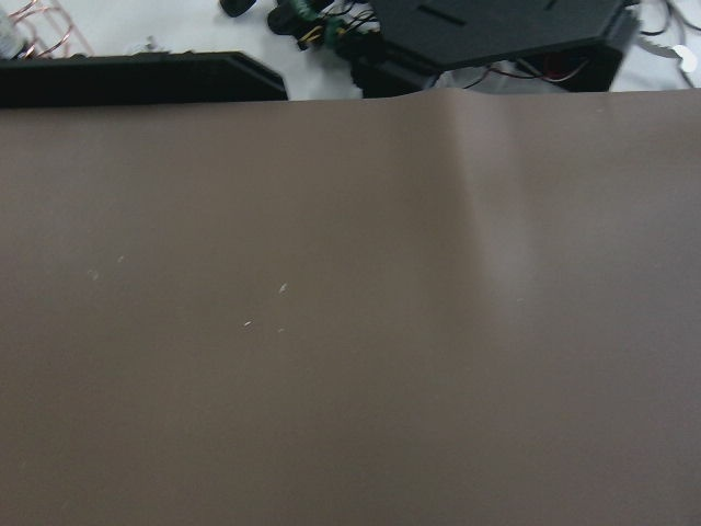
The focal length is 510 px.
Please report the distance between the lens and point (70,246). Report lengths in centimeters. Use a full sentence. From the viewpoint of this photo, point (70,246) is 47.2 cm away.
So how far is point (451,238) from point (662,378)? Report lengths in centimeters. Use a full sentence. Going straight from point (451,238) to point (662,378) covers 19.1 cm.
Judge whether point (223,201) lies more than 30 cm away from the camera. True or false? True.
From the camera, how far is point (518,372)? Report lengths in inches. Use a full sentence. Point (518,372) sits 15.2 in from the camera.
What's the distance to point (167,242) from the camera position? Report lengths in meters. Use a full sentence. In this image, the depth of point (167,242) is roughly 0.466 m.
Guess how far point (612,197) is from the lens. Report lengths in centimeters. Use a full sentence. Point (612,197) lies at roughly 44.9 cm from the camera.
